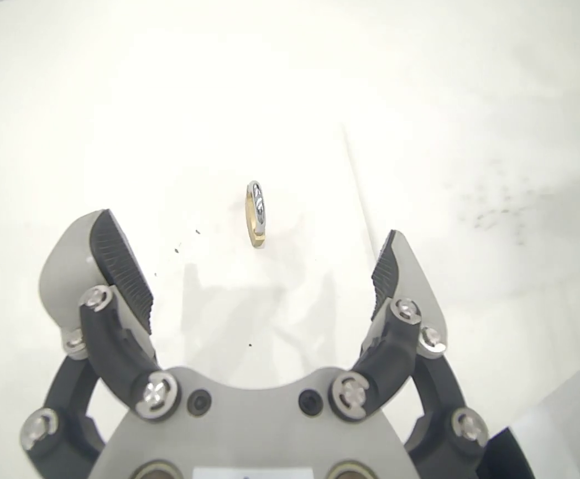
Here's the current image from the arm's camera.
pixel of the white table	(82, 92)
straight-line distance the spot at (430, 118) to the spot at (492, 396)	26.8 cm.
